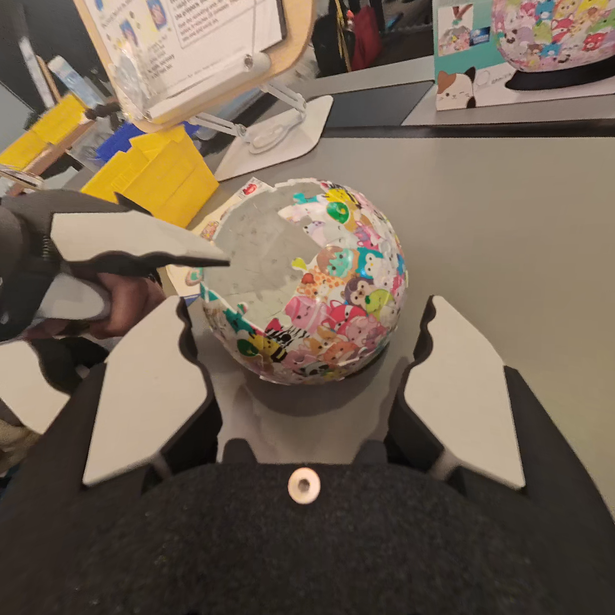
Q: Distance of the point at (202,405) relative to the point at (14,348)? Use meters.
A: Approximately 0.128 meters
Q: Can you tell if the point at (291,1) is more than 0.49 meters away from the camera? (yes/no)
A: No
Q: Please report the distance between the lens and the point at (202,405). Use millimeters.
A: Approximately 68 millimeters
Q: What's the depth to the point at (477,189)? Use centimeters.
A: Approximately 23.6 centimeters
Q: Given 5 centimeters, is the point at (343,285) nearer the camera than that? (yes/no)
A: No
